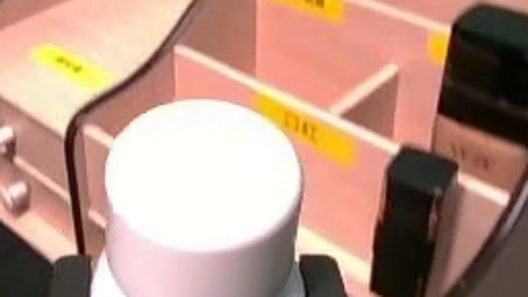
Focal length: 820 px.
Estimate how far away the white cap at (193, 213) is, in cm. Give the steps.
Actual size ≈ 3.0 cm
Edges: (110, 213), (298, 213)
Apparent size = 298 − 110 = 188 px
Distance = focal length × actual size / apparent size = 820 × 3.0 / 188 = 13.1 cm
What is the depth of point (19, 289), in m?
0.386
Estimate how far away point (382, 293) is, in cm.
28.2
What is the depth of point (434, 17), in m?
0.396
